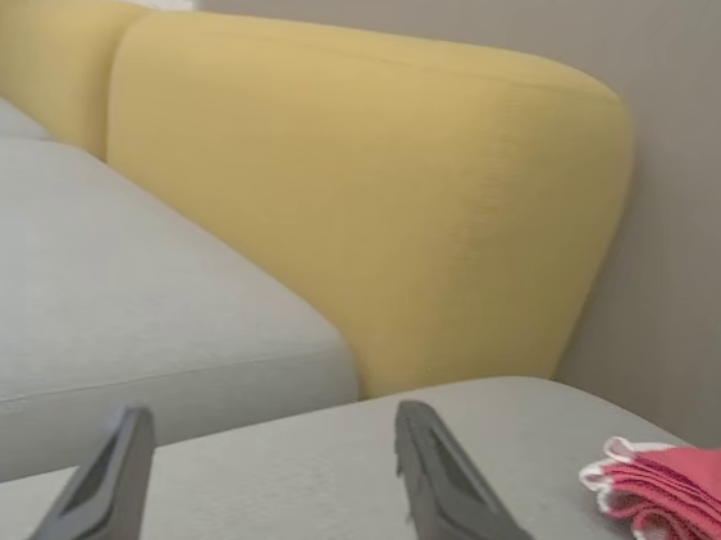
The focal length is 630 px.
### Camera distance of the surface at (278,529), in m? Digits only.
0.356

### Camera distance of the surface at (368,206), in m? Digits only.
0.826

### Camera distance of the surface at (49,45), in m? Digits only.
1.782

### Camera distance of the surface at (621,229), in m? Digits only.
0.917

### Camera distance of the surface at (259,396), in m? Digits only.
0.664

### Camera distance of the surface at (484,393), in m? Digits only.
0.649

